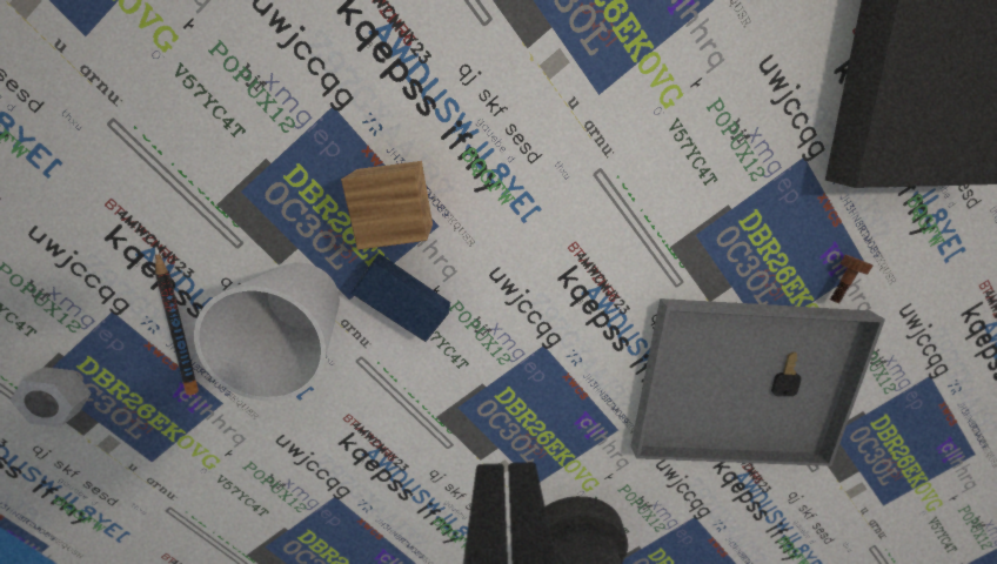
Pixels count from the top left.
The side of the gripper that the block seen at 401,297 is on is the left.
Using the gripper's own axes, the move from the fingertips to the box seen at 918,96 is 0.263 metres to the right, 0.075 metres up and 0.248 metres forward.
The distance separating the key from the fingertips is 0.385 metres.
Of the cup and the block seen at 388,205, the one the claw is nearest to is the block.
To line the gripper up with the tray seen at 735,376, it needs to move 0.196 metres to the right.
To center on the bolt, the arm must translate right.
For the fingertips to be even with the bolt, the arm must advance 0.265 metres.
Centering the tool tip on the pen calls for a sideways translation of 0.239 metres to the left.
